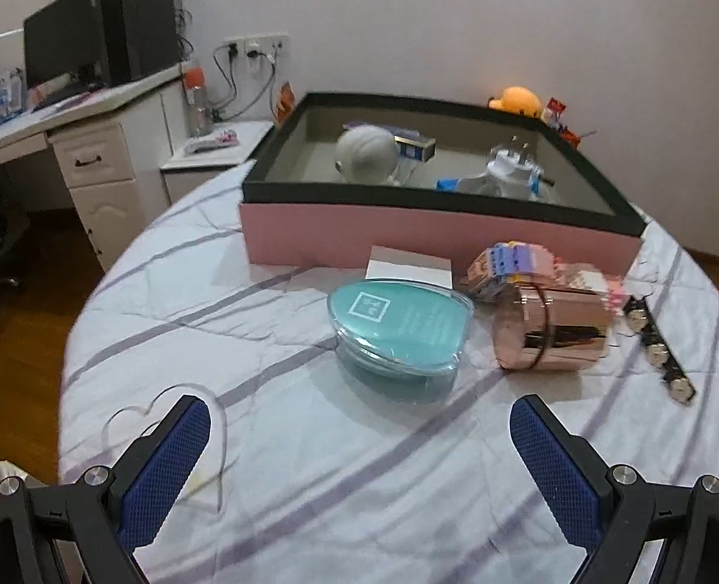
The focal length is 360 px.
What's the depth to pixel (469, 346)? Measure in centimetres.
19.1 cm
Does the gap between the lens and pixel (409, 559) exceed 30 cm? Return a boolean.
false
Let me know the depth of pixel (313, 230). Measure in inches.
8.5 in
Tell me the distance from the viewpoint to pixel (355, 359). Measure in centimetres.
16.6 cm
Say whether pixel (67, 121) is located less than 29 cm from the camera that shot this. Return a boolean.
false
